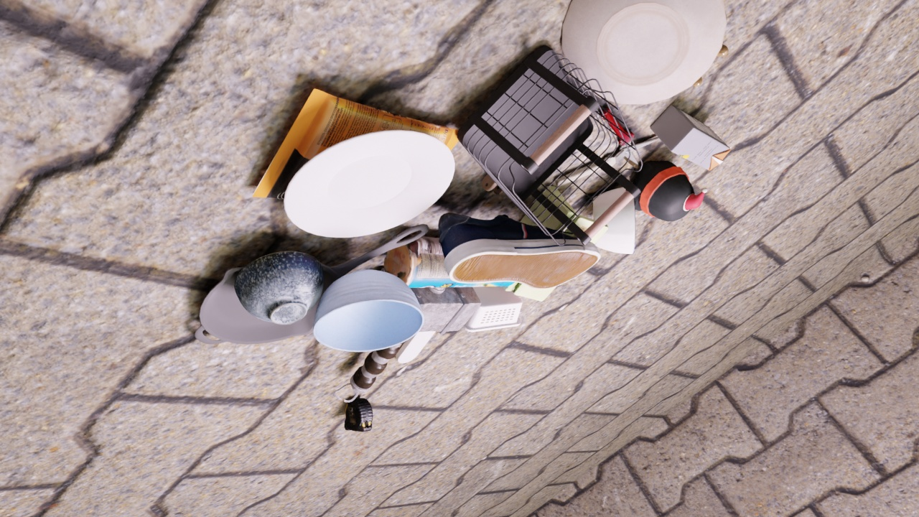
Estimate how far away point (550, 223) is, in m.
1.05
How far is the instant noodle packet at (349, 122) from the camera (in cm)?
79.7
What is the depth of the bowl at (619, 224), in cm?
111.8
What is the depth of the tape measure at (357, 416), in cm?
128.9
